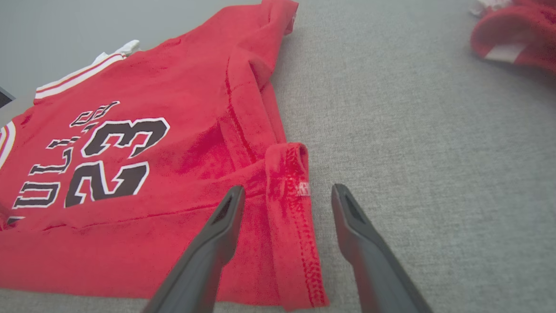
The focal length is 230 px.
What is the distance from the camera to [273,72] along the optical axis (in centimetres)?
19.4

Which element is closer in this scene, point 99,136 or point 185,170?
point 185,170

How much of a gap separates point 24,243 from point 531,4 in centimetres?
36.4

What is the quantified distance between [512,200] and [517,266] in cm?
2.8

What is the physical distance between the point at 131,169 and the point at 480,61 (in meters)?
0.25

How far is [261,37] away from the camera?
0.610 feet

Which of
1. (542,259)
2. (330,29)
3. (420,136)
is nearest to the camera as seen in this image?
(542,259)

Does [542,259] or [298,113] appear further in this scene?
[298,113]

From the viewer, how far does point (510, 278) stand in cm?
8.3

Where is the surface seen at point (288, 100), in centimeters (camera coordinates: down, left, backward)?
(-4.0, -0.7, -16.9)

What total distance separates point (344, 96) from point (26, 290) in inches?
10.04

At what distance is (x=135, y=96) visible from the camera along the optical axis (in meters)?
0.24

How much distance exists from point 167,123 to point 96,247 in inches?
4.03

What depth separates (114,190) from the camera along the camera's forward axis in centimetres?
16.7

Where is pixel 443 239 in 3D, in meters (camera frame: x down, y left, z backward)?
(0.036, -0.072, -0.097)

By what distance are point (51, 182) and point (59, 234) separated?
0.07 meters

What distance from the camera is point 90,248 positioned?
0.14m

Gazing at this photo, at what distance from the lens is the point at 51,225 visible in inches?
6.33

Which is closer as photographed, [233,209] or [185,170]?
[233,209]

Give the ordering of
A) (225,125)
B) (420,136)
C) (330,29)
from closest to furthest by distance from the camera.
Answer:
(420,136) < (225,125) < (330,29)

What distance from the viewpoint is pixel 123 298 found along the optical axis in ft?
0.42

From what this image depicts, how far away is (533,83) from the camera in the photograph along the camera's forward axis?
0.407 feet

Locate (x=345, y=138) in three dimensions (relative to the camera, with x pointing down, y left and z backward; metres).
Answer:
(-0.011, -0.040, -0.138)
